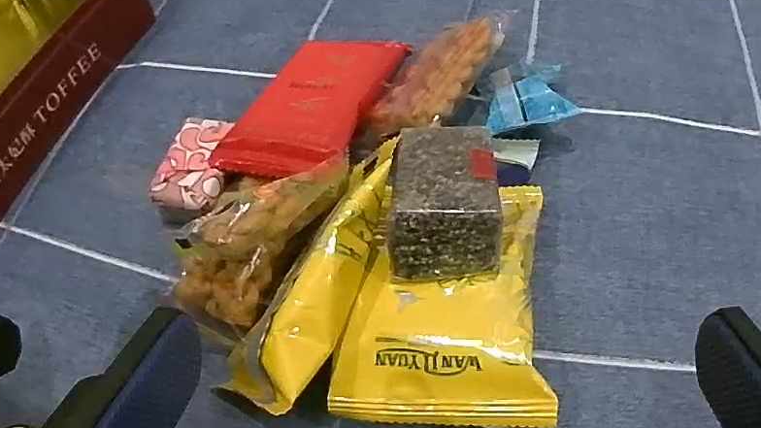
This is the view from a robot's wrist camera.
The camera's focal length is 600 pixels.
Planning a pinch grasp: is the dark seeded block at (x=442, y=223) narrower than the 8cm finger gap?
Yep

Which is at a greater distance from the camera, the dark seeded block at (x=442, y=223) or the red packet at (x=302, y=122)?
My answer is the red packet.

